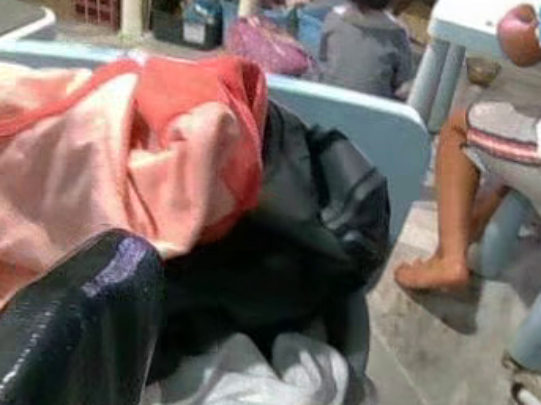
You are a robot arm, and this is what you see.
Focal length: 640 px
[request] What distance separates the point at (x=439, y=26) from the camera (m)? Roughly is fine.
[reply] 1.35 m
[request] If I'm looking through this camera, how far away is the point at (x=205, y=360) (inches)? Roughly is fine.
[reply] 11 in
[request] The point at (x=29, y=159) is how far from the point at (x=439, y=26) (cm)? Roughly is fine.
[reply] 123 cm
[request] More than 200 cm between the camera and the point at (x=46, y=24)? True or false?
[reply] False
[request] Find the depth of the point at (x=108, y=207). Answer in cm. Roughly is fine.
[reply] 24 cm
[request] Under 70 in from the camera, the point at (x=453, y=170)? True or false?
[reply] True
